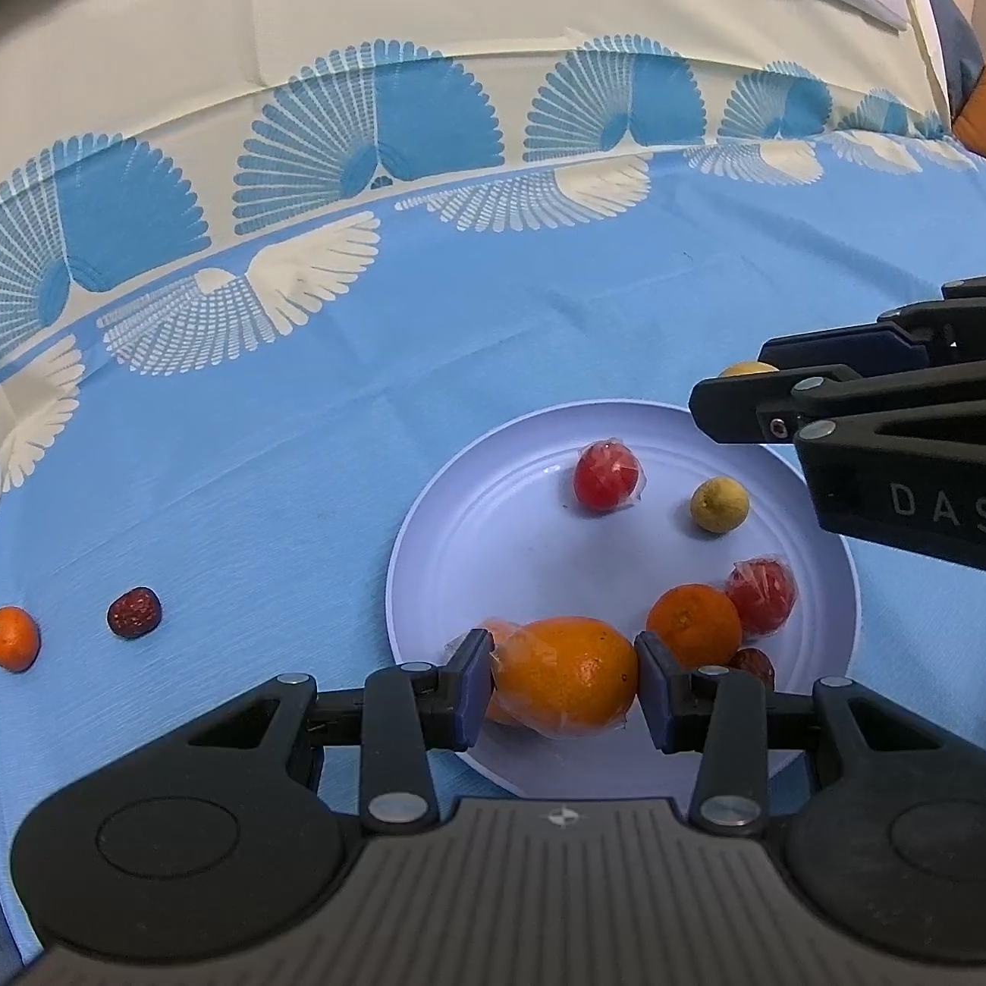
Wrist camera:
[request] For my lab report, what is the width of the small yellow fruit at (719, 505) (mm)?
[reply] Approx. 29mm.
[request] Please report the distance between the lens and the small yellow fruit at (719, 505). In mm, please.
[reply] Approx. 255mm.
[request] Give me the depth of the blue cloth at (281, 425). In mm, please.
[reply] Approx. 317mm.
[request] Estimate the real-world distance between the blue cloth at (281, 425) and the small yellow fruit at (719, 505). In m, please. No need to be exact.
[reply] Approx. 0.26m.
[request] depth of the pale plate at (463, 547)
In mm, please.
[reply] Approx. 262mm.
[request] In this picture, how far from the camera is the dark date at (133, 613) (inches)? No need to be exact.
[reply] Approx. 9in.
